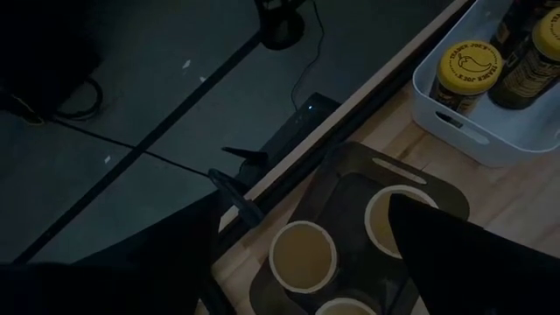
Operator: Depth reading at the spot at <200, 53>? Give it in feet. No need to be exact. Return JSON.
Robot: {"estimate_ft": 5}
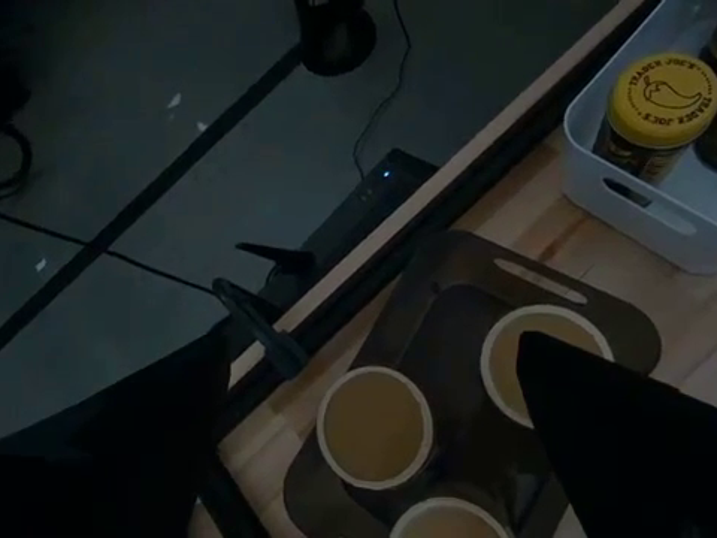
Operator: Depth reading at the spot at <629, 235>? Give it in feet. No need to be exact. Return JSON.
Robot: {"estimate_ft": 1}
